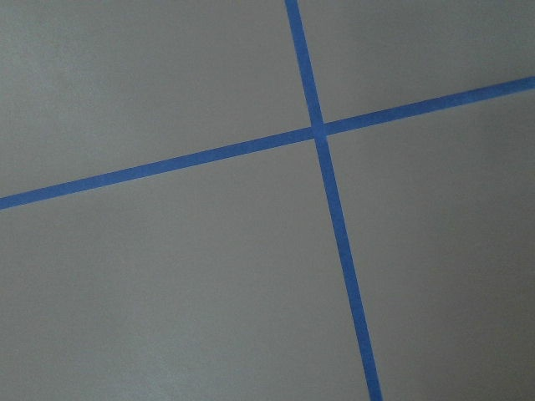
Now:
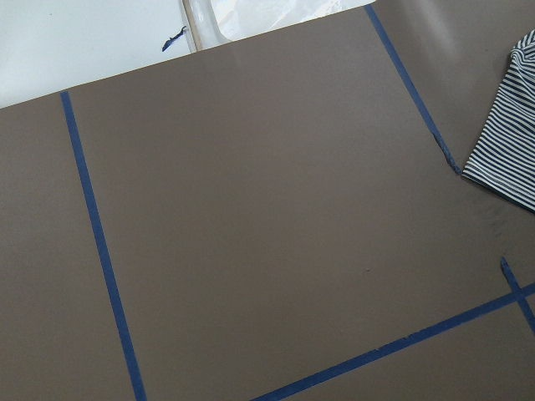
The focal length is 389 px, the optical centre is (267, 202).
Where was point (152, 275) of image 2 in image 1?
out of view
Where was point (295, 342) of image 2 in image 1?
[504, 40]
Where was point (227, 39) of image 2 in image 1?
out of view
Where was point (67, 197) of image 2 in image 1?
out of view
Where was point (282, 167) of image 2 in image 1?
out of view
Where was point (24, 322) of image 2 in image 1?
out of view
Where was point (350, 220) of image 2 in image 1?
out of view
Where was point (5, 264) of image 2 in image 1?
out of view
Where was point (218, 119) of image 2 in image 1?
out of view
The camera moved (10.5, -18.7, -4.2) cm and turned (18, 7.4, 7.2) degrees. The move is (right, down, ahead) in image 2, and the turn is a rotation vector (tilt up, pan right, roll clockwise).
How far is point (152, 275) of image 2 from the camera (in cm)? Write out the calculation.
In image 1: out of view, so can't triangulate
Depth ≈ 41.0 cm
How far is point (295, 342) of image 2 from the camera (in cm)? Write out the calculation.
In image 1: (504, 40)
Lens distortion: small
Corrected for the turn = (504, 40) rotated by (-18, -7.4, -7.2) degrees = (413, 155)
Shift in y = 155 − 342 = -187 px
Pixels from centre = 155 − 202 = -47 px
Depth = (focal length × move down − pixels from centre × move ahead) ÷ shift = (389 × (-18.7) − (-47) × (-4.2)) ÷ (-187) = (-7274.3 − 197.4) ÷ (-187) = -7471.7 ÷ (-187) = 40.0 cm
